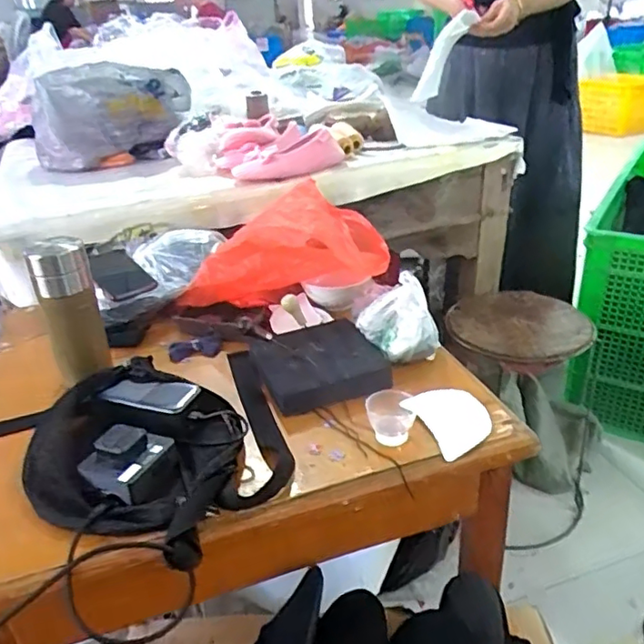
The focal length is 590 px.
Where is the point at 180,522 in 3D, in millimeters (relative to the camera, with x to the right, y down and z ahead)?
(-135, 191, 561)

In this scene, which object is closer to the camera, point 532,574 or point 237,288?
point 237,288

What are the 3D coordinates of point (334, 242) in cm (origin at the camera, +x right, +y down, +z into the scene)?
(1.7, -11.2, 82.5)

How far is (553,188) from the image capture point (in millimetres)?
1546

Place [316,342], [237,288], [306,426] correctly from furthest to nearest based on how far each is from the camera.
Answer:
[237,288] > [316,342] > [306,426]

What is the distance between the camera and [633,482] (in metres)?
1.369

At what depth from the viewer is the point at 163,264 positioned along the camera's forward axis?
3.217 feet

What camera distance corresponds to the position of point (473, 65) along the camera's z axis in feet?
4.746

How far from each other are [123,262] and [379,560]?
27.67 inches

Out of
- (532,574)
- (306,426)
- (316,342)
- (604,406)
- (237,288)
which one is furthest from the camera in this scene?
(604,406)

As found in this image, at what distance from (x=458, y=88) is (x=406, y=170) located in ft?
1.466

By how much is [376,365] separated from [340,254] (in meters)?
0.184

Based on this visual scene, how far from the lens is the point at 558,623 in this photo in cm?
104.0

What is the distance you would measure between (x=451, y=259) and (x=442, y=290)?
0.083m

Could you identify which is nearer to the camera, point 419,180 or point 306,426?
point 306,426

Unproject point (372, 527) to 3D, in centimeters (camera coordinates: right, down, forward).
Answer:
(5.5, 22.5, 64.6)

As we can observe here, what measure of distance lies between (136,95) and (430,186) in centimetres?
64.1

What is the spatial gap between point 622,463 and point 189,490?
1204 mm

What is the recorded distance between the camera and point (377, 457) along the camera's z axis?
0.633 m

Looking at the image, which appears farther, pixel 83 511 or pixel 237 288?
pixel 237 288

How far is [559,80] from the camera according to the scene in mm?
1458

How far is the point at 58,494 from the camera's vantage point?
0.588m

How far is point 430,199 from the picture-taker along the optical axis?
1262 mm
